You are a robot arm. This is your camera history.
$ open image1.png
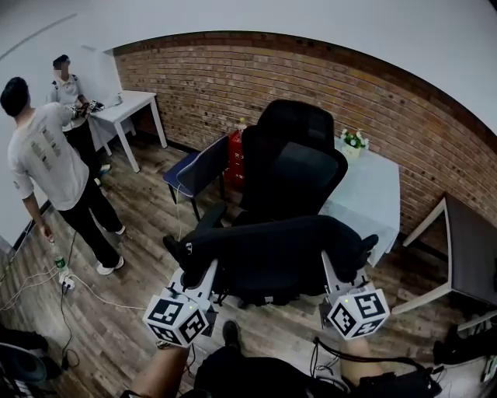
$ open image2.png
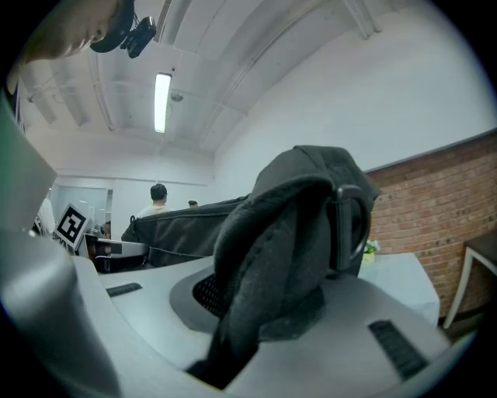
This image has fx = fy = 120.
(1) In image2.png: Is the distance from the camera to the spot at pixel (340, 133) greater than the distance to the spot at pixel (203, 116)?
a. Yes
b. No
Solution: b.
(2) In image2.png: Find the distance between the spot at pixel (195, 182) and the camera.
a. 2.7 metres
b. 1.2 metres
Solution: a.
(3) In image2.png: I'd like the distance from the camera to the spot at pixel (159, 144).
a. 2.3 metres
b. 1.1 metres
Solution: a.
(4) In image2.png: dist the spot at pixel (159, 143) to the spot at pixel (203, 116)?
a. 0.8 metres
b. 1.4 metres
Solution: b.
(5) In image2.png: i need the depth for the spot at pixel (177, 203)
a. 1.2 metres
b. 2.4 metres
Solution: b.
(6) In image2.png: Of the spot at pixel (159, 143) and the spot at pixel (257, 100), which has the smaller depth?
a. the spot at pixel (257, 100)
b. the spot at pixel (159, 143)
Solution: a.
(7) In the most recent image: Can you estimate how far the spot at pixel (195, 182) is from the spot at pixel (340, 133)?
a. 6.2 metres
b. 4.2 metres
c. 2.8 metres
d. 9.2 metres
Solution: c.
